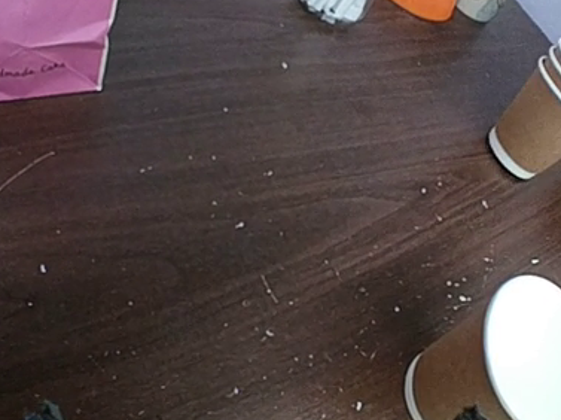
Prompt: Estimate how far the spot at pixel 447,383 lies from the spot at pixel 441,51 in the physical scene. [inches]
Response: 15.0 in

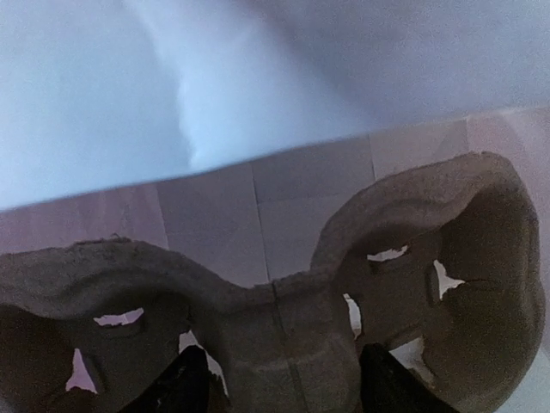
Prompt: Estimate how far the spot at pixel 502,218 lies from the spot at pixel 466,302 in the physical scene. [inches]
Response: 2.0 in

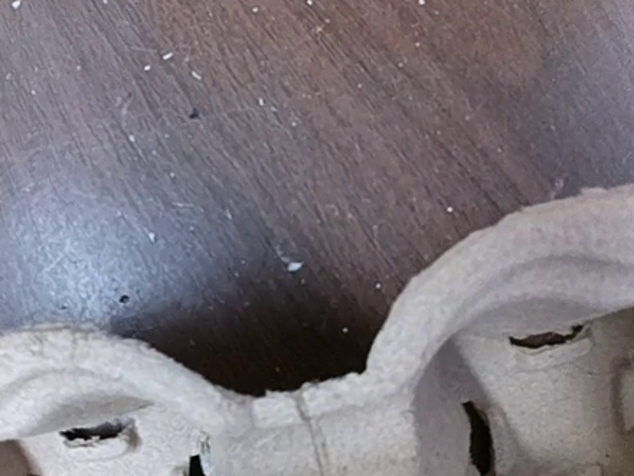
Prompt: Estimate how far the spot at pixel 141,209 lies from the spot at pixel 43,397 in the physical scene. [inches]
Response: 2.1 in

